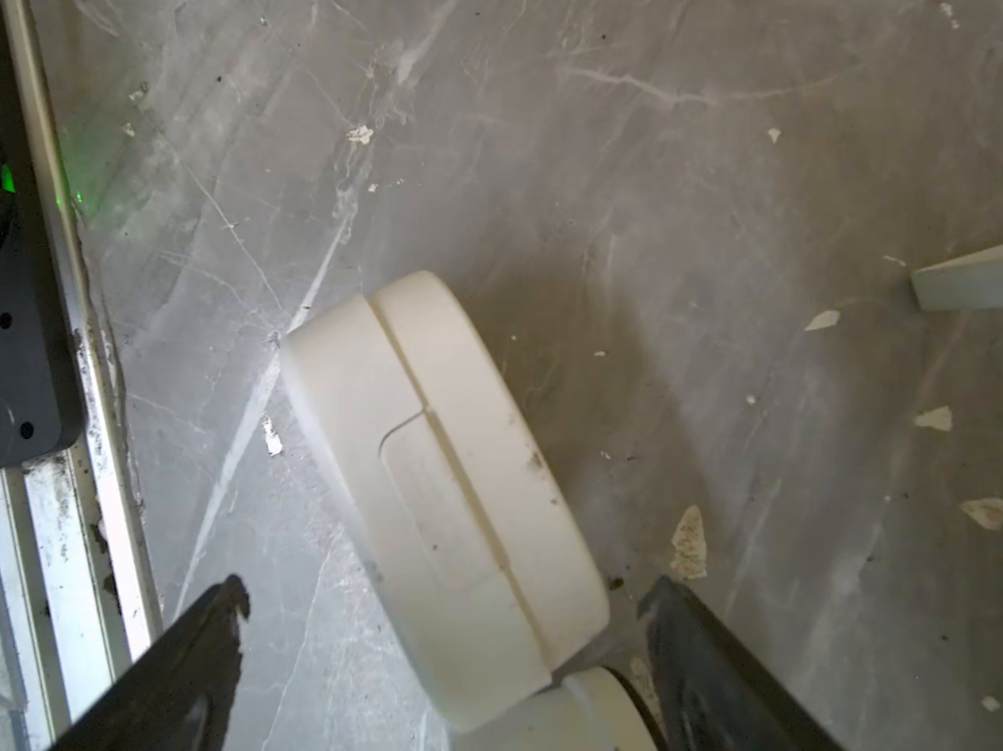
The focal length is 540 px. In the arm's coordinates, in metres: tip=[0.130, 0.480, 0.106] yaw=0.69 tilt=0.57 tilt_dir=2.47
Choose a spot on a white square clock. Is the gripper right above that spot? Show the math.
White square clock: at (441, 474)
Spot straight below the gripper: (450, 575)
Error right in the picture ≈ -0.002 m
Error up in the picture ≈ 0.020 m
Picture right, in the arm's axes = (cos(yaw), sin(yaw)) = (cos(0.69), sin(0.69)) = (0.771, 0.637)
Picture up, in the arm's axes = (-sin(yaw), cos(yaw)) = (-0.637, 0.771)
Move = error right × picture right + error up × picture up = -0.002 × (0.771, 0.637) + 0.020 × (-0.637, 0.771) = (-0.014, 0.014) m
Target = tip + move = (0.130, 0.480) + (-0.014, 0.014) = (0.116, 0.494) m
Length of the move = √((-0.014)² + 0.014²) = 0.01980 m
Lined up (within 0.02 m)? 0.01980 < 0.02, so yes
